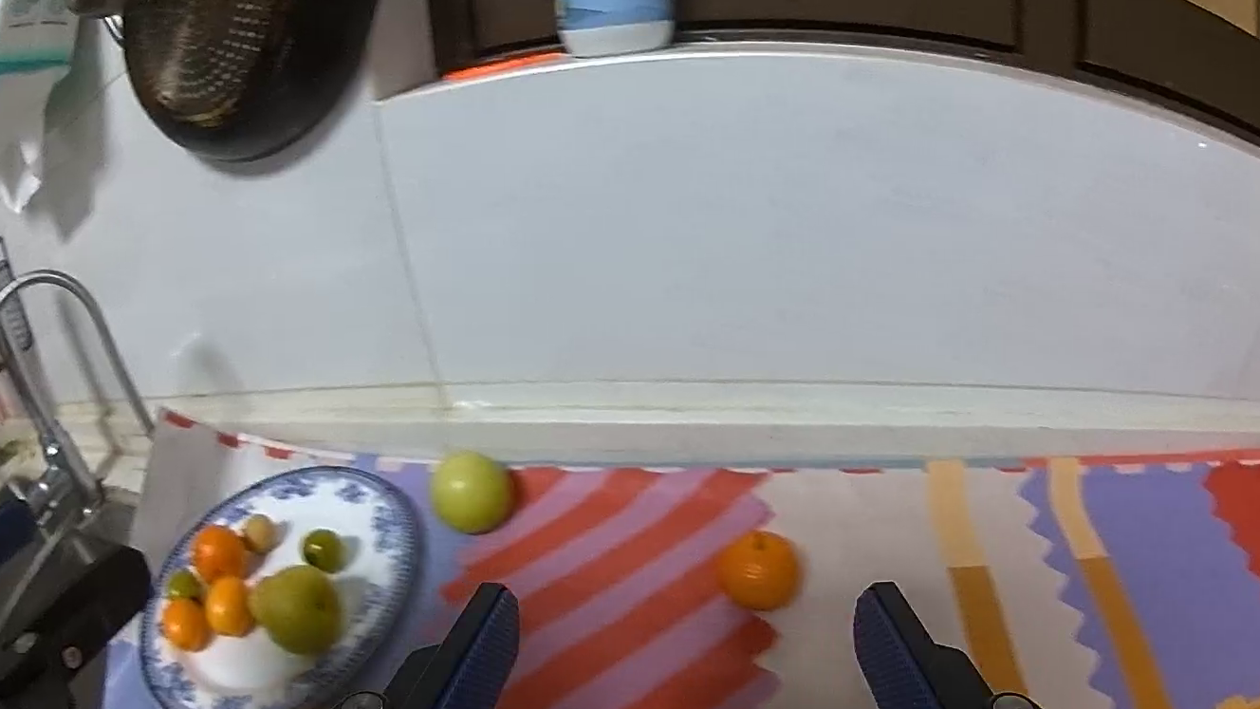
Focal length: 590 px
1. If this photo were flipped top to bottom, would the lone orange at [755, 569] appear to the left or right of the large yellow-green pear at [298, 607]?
right
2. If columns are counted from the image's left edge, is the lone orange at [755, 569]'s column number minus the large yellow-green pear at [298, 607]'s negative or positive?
positive
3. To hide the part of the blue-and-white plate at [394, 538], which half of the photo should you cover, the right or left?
left
